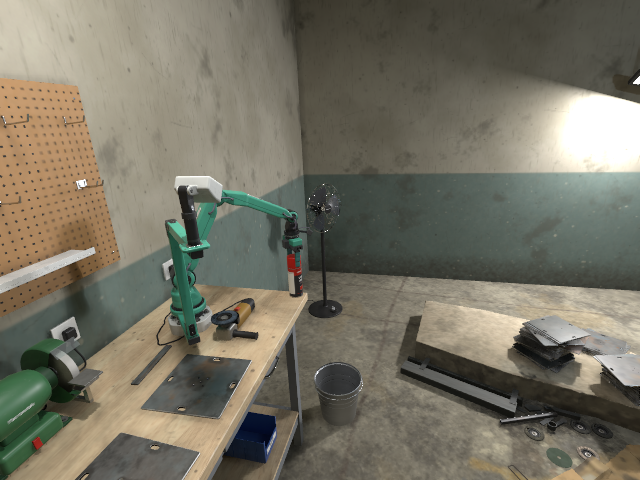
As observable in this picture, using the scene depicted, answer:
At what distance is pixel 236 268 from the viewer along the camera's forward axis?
229.8cm

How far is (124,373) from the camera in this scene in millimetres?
1139

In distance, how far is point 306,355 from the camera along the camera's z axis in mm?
2587

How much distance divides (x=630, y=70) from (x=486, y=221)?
1619 mm

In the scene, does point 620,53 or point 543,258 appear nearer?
point 620,53

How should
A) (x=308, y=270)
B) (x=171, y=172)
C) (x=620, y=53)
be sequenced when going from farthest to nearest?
(x=308, y=270) → (x=620, y=53) → (x=171, y=172)

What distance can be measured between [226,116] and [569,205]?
3.17 m

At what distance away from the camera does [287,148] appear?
319.4cm

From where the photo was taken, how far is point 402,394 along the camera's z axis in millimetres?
2178

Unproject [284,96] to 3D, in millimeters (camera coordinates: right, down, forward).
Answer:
(-322, -1300, 3064)

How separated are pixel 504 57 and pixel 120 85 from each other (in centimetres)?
306.0

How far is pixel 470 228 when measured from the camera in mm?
3488

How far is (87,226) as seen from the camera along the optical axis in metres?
1.18

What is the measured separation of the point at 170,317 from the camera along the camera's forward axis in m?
1.38

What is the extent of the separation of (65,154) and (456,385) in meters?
2.34

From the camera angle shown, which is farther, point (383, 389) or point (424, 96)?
point (424, 96)

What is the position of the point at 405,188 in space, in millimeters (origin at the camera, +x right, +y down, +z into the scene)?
(888, -535, 3513)

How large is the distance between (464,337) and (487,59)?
7.876 ft

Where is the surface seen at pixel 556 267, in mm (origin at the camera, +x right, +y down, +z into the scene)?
(2385, 277, 3412)

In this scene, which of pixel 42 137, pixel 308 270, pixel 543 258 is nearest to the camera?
pixel 42 137

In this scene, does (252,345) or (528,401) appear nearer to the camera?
(252,345)

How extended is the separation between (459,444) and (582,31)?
10.764 feet

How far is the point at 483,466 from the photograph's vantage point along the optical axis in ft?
5.60
